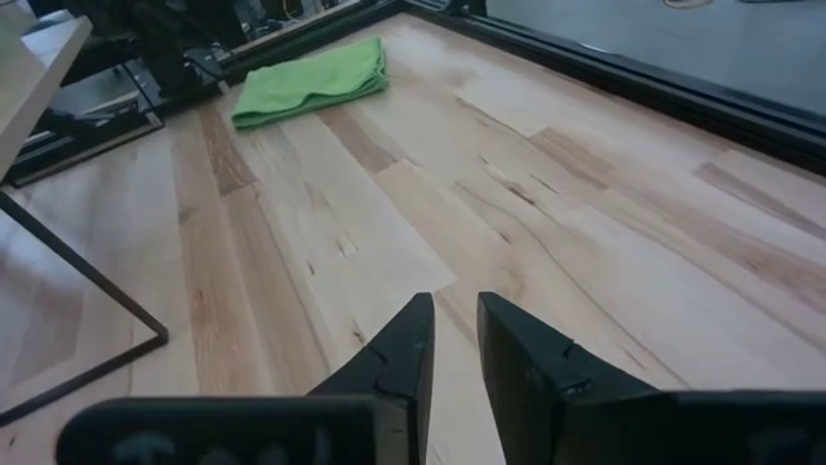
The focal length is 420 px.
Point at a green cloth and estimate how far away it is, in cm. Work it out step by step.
Position in the image: (300, 85)
Opposite edges: (236, 103), (384, 62)
Size in pixels = √((384 − 236)² + (103 − 62)²) = 154 px
Actual size ≈ 19.2 cm
Depth = focal length × actual size ÷ size in pixels = 420 × 19.2 ÷ 154 = 52.4 cm
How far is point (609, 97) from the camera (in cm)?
37.9
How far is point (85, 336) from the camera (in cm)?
32.0
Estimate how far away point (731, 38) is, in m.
2.005
